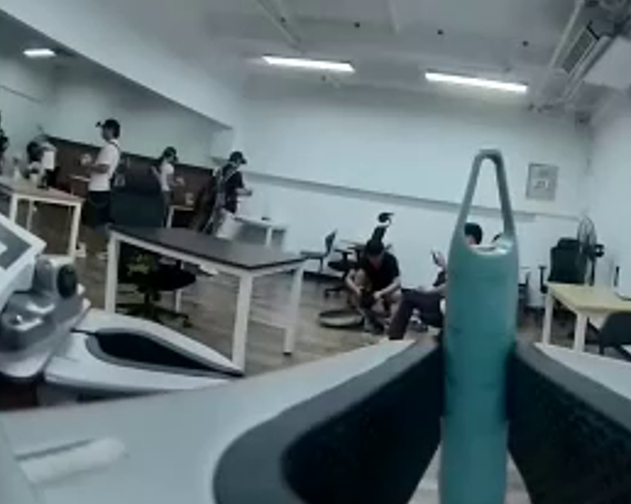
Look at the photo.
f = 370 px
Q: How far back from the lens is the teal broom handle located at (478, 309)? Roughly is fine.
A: 0.1 meters.
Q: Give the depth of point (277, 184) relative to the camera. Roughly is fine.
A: 6.0 meters.
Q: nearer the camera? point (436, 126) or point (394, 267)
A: Point (394, 267).
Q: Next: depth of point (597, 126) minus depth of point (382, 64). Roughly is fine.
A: -1.0 meters.
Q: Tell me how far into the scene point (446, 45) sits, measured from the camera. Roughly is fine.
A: 3.7 meters.
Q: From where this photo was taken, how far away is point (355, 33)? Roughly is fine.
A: 4.2 meters.
